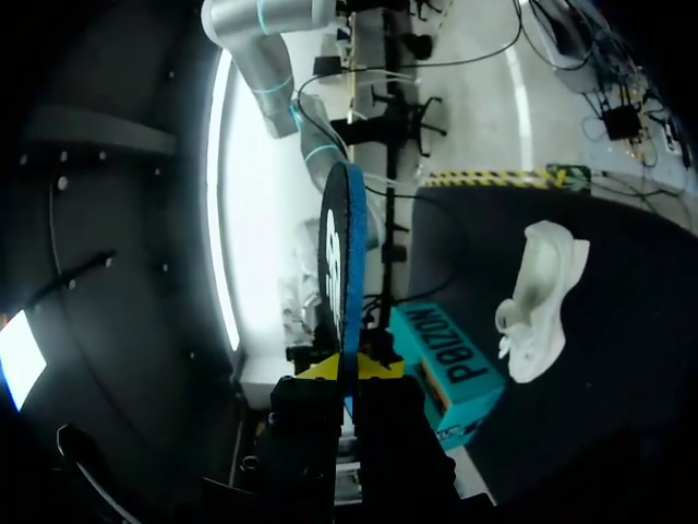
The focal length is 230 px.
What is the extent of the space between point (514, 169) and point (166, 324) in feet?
13.293

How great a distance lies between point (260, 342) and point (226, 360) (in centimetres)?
70.9

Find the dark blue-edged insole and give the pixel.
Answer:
(347, 273)

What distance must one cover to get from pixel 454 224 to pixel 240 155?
3.120 metres

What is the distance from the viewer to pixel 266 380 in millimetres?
3227

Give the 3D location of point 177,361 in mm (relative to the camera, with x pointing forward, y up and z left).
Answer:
(2498, -1391, 2565)

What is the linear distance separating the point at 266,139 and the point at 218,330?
295.1cm

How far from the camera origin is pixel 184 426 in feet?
6.825

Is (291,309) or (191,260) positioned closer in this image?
(191,260)

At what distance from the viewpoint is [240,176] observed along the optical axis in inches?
109.45

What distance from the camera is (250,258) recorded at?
316.9 centimetres

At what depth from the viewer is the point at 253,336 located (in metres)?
3.622

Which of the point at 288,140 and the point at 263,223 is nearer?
the point at 288,140

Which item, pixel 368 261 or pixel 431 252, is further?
pixel 368 261

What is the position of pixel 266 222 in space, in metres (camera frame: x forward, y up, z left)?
(3.024, 0.639, 1.162)

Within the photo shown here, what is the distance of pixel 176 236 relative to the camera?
2536mm

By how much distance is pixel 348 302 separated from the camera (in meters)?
0.090

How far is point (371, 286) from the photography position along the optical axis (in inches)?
141.21
